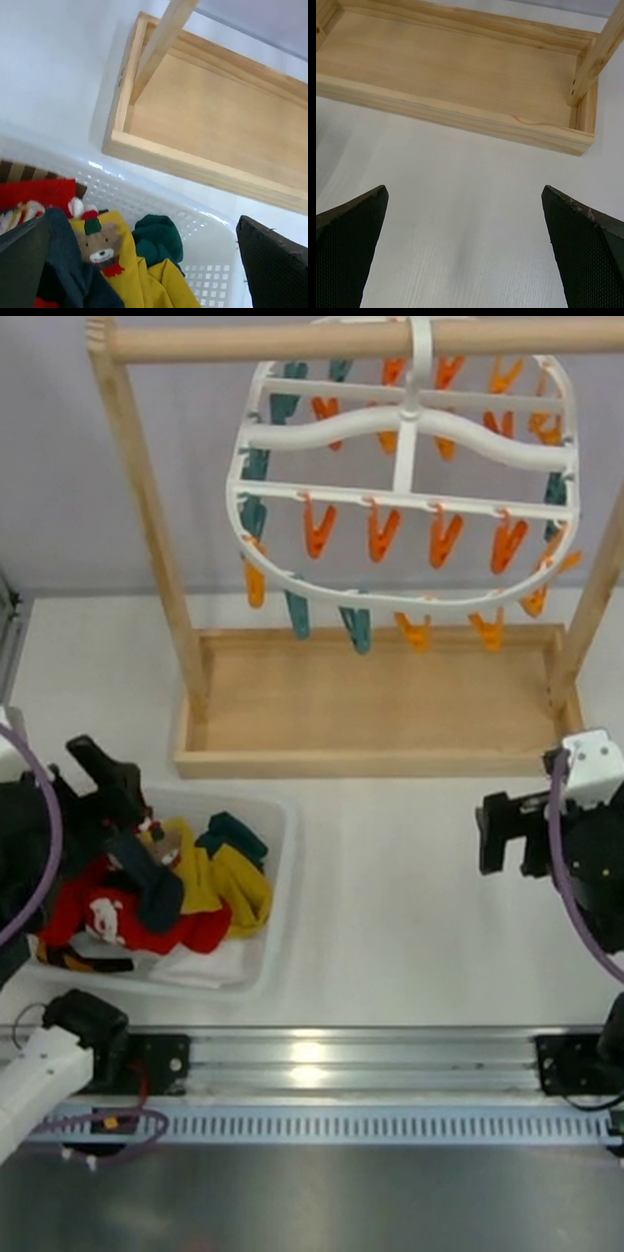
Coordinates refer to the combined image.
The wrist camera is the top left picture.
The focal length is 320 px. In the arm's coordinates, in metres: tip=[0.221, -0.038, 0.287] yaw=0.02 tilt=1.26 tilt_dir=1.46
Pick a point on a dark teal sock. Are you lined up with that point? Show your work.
Dark teal sock: at (158, 236)
Spot straight below the gripper: (76, 265)
Error right in the picture ≈ 0.099 m
Error up in the picture ≈ 0.041 m
Picture right, in the arm's axes = (cos(yaw), sin(yaw)) = (cos(0.02), sin(0.02)) = (1.000, 0.020)
Picture up, in the arm's axes = (-sin(yaw), cos(yaw)) = (-0.020, 1.000)
Move = error right × picture right + error up × picture up = 0.099 × (1.000, 0.020) + 0.041 × (-0.020, 1.000) = (0.098, 0.043) m
Goal = tip + move = (0.221, -0.038) + (0.098, 0.043) = (0.319, 0.005) m
Distance to move = √(0.098² + 0.043²) = 0.107 m
Lined up (within 0.02 m)? 0.107 ≥ 0.02, so no
